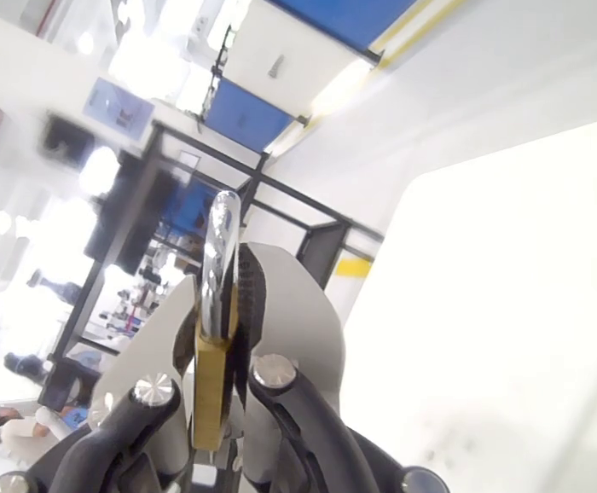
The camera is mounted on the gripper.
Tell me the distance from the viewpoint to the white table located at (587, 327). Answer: Approximately 34.7 cm.
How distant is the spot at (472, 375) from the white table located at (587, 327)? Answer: Approximately 11.1 cm.
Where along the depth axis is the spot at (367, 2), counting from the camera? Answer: Approximately 280.7 cm.
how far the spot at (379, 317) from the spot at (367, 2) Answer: Approximately 275.9 cm.
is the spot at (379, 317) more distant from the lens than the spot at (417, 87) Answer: No.
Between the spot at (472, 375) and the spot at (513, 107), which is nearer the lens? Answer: The spot at (472, 375).
